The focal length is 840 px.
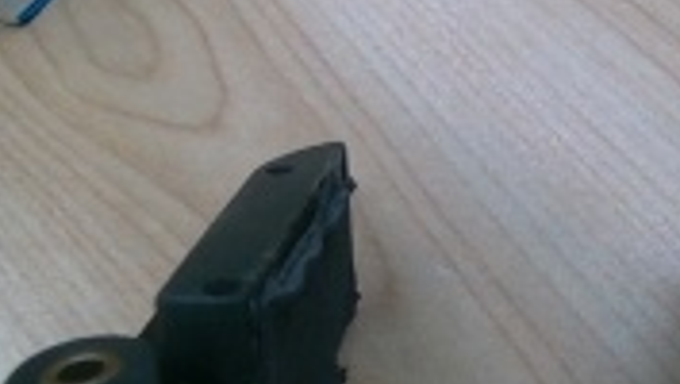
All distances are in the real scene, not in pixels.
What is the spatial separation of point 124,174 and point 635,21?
0.079 metres

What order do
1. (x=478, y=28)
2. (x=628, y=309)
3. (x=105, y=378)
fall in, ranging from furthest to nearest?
(x=478, y=28), (x=628, y=309), (x=105, y=378)

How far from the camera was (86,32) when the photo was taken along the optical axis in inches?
5.22

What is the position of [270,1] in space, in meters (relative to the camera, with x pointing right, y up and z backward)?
(-0.010, 0.030, -0.132)

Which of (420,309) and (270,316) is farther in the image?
(420,309)

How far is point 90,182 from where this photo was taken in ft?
0.399

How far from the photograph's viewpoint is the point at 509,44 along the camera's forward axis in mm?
126

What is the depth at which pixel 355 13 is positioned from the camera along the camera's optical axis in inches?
5.12

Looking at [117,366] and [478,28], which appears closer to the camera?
[117,366]

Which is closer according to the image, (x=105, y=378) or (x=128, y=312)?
(x=105, y=378)

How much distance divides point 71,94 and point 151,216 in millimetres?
24

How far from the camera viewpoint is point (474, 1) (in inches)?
5.09

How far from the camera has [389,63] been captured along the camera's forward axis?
126 millimetres

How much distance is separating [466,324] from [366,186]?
0.078 feet

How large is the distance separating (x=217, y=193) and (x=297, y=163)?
29mm

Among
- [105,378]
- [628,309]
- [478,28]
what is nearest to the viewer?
[105,378]

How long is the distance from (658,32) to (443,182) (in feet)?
0.142

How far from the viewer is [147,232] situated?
0.386 ft

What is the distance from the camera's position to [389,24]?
0.129 metres

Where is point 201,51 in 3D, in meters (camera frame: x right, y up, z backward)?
(-0.020, 0.021, -0.129)

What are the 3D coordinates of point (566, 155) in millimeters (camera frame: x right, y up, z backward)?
(33, 5, -116)

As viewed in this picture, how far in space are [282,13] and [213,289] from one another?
7.2 cm

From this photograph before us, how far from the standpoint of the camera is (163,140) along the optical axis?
0.123m
